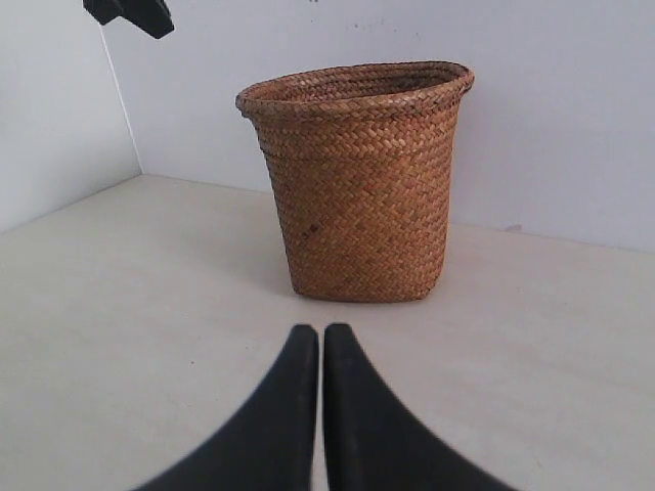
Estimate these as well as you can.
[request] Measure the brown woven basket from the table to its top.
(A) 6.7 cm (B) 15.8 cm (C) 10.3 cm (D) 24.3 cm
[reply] D
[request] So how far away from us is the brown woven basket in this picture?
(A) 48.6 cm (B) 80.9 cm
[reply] A
